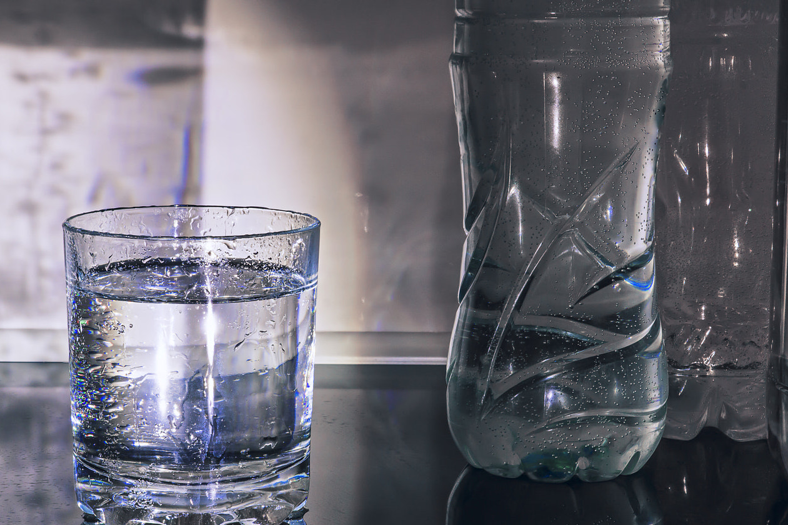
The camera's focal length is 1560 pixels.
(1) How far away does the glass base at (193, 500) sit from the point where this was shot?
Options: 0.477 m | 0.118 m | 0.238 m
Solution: 0.477 m
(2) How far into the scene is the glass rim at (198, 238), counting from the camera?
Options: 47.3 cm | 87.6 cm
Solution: 47.3 cm
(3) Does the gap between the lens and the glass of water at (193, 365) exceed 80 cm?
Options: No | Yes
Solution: No
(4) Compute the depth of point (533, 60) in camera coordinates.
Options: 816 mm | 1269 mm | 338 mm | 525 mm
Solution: 525 mm
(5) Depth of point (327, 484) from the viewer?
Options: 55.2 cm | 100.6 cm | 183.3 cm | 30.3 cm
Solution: 55.2 cm
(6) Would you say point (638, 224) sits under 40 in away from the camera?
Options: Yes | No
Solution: Yes
